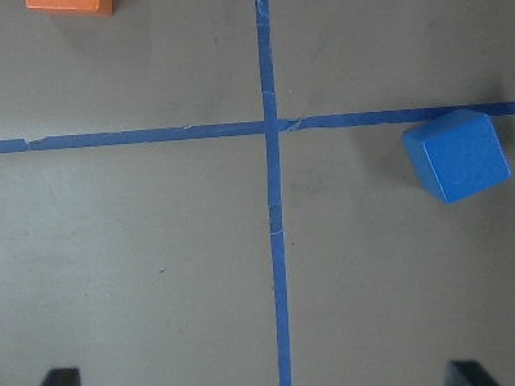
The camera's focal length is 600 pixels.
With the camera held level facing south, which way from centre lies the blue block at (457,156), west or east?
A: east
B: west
B
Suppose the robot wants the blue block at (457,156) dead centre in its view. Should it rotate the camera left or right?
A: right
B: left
A
